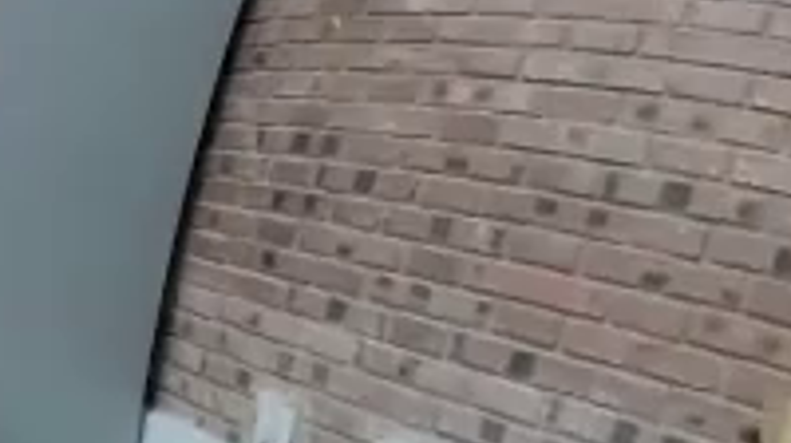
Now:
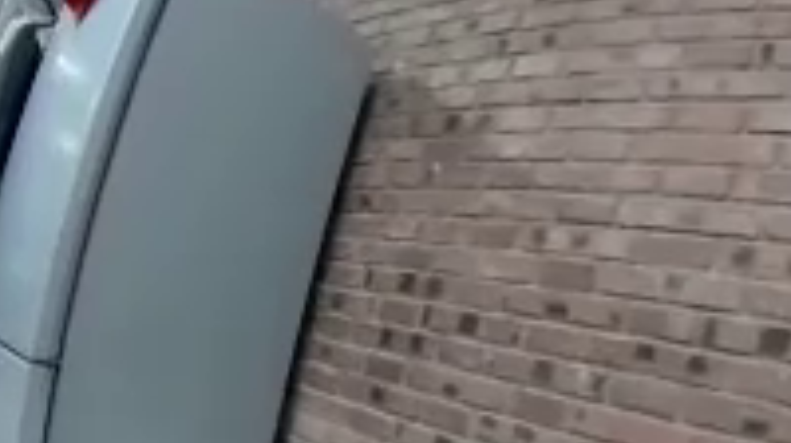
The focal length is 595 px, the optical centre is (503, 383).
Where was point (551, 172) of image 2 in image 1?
[456, 25]
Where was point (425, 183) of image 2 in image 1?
[323, 39]
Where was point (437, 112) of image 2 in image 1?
out of view
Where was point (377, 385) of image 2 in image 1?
[268, 250]
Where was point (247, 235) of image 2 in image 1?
[131, 88]
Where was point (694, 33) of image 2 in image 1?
out of view
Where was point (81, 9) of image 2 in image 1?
out of view
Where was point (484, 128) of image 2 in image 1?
out of view
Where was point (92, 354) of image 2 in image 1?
out of view
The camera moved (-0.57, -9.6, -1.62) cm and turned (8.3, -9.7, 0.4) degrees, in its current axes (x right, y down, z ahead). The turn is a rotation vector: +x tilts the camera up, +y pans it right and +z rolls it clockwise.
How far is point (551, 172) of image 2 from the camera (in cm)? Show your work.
Same point in image 1: (456, 25)
Lens distortion: too large to triangulate
Estimated depth: about 105.2 cm
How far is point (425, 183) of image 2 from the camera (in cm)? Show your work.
Same point in image 1: (323, 39)
Lens distortion: too large to triangulate
Estimated depth: about 121.0 cm
